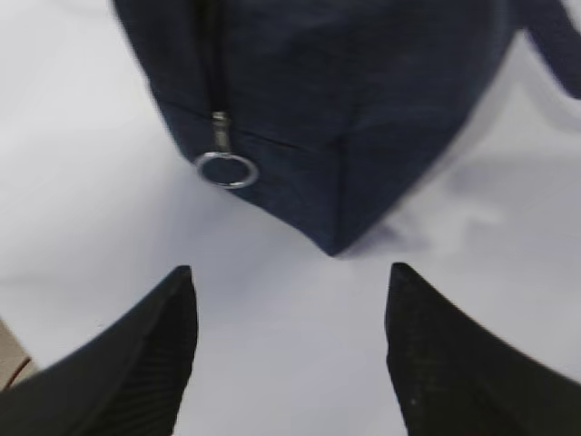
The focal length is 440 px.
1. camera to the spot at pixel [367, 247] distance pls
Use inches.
10.5 inches.
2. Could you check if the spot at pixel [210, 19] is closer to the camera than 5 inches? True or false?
False.
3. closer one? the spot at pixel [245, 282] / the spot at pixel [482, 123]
The spot at pixel [245, 282].
